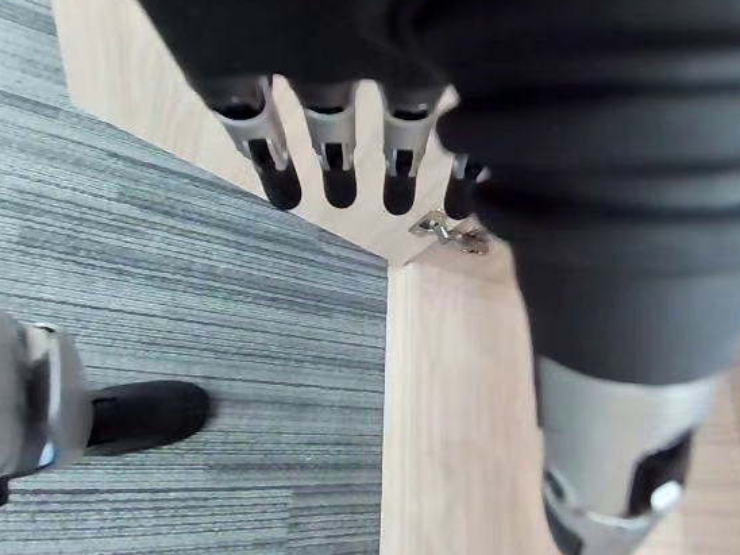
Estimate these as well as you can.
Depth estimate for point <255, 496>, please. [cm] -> 44.9 cm.
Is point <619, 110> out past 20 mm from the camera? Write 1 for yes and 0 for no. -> 1
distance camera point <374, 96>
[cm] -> I'd estimate 32.3 cm.
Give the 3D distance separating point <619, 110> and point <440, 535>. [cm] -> I'd say 52.4 cm.
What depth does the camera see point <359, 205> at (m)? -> Roughly 0.462 m from the viewpoint.
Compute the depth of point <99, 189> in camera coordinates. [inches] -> Approximately 19.0 in.
